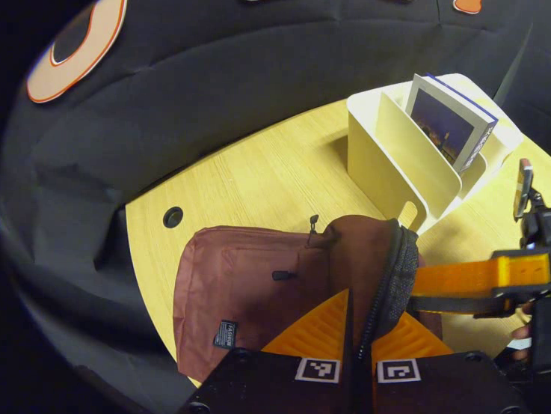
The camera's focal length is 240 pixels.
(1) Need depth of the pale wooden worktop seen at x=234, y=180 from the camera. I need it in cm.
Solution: roughly 51.8cm
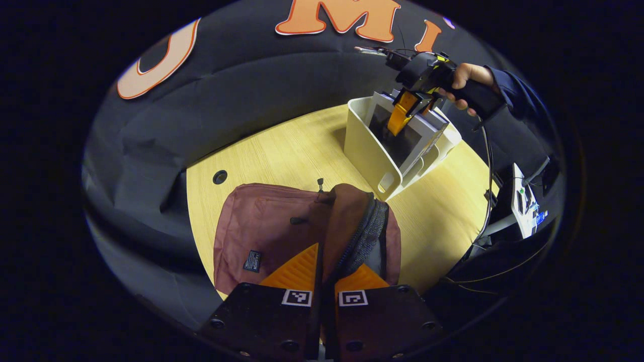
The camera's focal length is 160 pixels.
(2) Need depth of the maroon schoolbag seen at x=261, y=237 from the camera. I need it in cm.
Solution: roughly 28.4cm
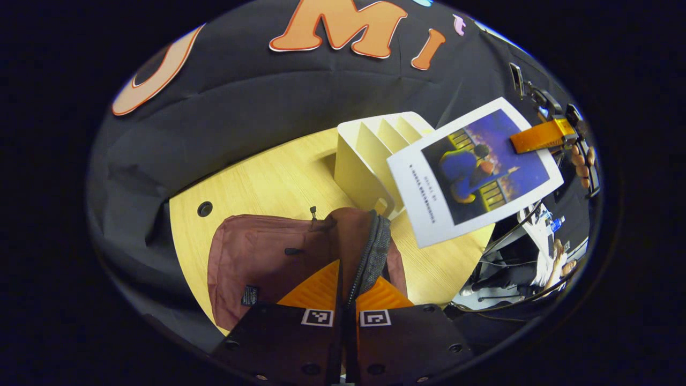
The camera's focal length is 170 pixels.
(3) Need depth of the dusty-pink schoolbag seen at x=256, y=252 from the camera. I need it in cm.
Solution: roughly 27.7cm
